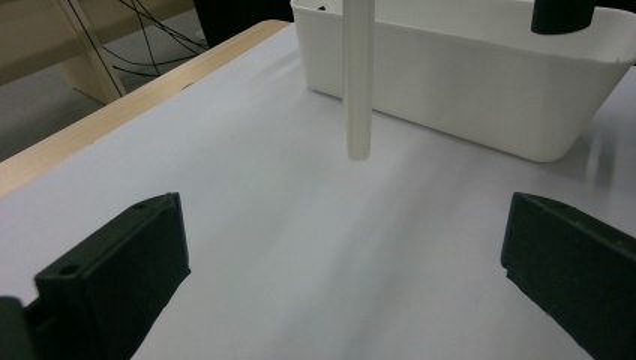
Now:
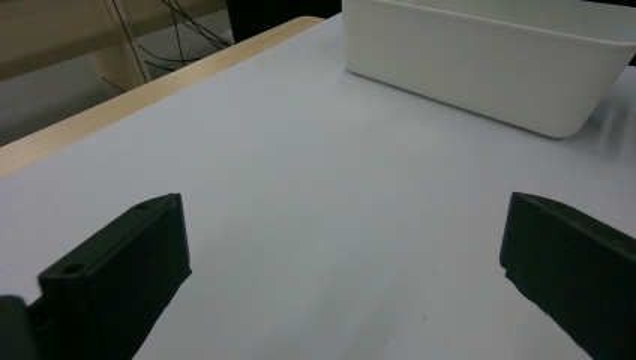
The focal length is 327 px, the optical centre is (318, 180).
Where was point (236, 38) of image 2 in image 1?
[208, 40]
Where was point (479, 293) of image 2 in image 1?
out of view
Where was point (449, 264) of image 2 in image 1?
[420, 345]
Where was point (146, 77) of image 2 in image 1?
[117, 84]
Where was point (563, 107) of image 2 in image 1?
[547, 130]
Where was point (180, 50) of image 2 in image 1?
[151, 55]
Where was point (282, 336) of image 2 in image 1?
out of view
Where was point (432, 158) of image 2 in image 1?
[402, 196]
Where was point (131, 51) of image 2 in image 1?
[98, 60]
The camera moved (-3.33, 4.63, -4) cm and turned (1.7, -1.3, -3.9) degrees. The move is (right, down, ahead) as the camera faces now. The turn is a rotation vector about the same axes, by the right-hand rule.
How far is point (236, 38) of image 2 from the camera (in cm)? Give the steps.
Same point in image 1: (208, 40)
Lens distortion: small
Without the rotation = (208, 40) rotated by (-1.7, 1.3, 3.9) degrees = (227, 46)
Shift in x = 227 − 236 = -9 px, too small to triangulate
Depth by eye ≈ 149.7 cm
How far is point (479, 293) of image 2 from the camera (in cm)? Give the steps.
Same point in image 1: out of view, so can't triangulate
Depth by eye ≈ 20.7 cm
